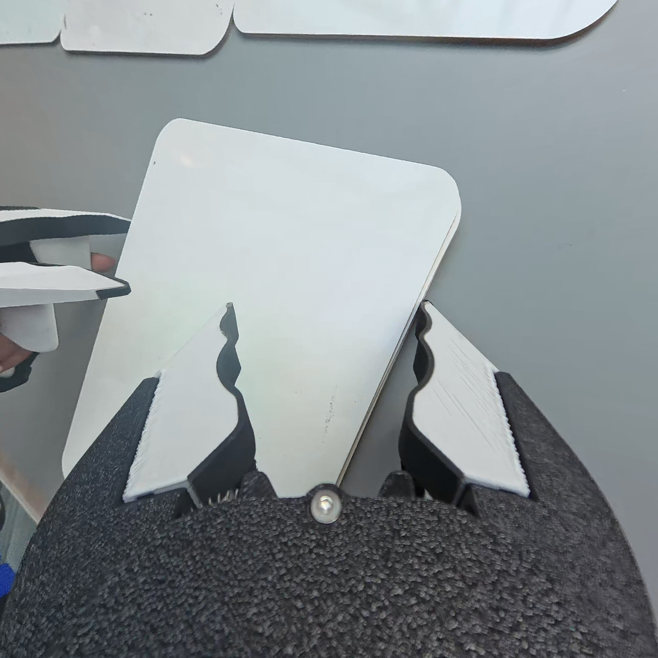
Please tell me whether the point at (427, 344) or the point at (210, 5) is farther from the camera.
the point at (210, 5)
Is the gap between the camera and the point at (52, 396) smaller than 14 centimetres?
no
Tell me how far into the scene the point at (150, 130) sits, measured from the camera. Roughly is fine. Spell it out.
twenty-three centimetres
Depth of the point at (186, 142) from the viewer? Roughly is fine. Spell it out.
twenty-one centimetres
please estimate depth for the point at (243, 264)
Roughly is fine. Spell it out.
nineteen centimetres
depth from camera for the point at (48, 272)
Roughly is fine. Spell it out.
fifteen centimetres
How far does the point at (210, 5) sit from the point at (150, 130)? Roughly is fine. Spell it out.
ten centimetres
